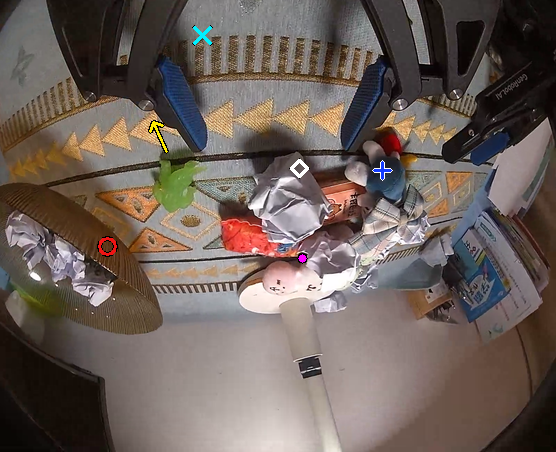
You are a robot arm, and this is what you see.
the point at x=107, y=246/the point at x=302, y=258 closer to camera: point at x=107, y=246
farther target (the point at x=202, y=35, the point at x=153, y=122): point at x=153, y=122
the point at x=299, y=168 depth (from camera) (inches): 5.7
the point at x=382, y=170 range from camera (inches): 5.7
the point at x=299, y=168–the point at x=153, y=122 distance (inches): 4.3
